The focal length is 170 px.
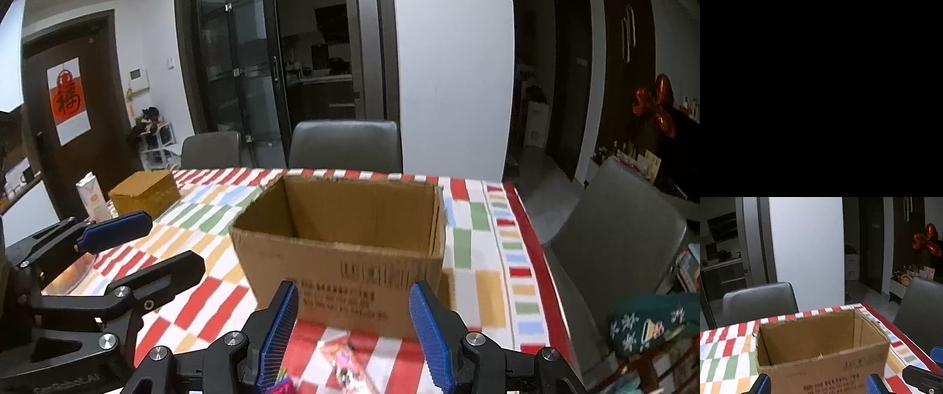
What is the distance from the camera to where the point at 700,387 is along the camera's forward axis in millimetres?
336

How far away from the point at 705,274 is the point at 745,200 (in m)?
2.301

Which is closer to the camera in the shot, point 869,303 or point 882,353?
point 882,353

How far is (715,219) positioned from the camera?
9.018 feet

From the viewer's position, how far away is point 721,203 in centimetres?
264.5

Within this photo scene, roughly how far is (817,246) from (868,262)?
7.058 ft

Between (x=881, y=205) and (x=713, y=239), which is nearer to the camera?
(x=881, y=205)

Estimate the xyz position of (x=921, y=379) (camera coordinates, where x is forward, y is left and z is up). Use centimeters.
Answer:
(11.3, -8.6, -6.5)

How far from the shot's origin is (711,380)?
36.4 centimetres

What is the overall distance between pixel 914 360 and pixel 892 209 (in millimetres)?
2496

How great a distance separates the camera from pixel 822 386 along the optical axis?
264 millimetres

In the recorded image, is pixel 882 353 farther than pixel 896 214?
No

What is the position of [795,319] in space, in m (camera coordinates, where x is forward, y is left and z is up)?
(0.369, 0.057, -0.052)

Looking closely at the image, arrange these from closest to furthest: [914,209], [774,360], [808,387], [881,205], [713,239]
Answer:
[808,387], [774,360], [914,209], [881,205], [713,239]

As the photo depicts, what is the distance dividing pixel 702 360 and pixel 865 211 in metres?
3.469

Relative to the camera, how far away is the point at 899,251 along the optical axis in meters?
2.416

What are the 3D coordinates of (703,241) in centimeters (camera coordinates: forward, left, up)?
(286.7, 242.5, 128.5)

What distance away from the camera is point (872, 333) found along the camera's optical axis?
13.28 inches

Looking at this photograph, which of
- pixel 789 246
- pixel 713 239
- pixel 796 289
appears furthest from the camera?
pixel 713 239

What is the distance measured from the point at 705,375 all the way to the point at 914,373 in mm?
527

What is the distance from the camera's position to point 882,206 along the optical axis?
244.3 cm

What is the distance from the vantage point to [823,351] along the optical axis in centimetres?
41.5

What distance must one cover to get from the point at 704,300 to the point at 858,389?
5.292ft
